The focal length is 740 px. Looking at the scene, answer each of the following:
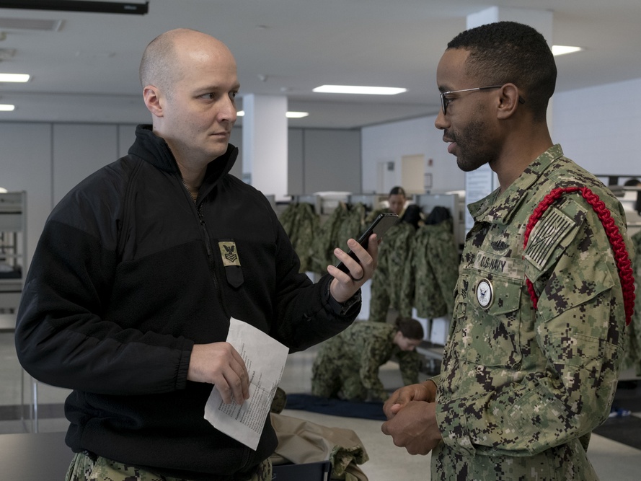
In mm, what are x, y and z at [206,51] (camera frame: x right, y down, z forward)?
(-229, -380, 1494)

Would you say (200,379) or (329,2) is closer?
(200,379)

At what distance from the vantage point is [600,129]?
35.4ft

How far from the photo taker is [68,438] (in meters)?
1.45

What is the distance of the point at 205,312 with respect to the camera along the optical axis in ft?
4.81

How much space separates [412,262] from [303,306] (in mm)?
5073

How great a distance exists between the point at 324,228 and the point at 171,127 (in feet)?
22.2

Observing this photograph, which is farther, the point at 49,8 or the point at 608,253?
the point at 49,8

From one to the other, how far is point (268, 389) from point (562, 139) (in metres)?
10.9

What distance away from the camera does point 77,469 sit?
146 centimetres

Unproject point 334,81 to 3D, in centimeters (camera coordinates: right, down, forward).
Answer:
(20, -230, 1071)

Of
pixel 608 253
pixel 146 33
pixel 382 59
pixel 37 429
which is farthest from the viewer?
pixel 382 59

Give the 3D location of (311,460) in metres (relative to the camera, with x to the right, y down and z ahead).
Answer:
(-0.03, 0.79, 2.66)

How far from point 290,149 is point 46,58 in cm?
958

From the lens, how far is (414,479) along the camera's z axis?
437cm

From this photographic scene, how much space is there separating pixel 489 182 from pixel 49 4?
382 cm

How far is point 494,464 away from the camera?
137cm

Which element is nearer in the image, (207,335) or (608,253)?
(608,253)

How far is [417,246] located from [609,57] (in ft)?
12.6

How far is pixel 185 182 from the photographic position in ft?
5.26

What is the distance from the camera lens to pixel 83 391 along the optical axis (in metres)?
1.46

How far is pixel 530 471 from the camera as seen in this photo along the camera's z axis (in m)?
1.35

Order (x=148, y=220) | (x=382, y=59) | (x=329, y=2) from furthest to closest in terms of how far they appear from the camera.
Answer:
(x=382, y=59)
(x=329, y=2)
(x=148, y=220)
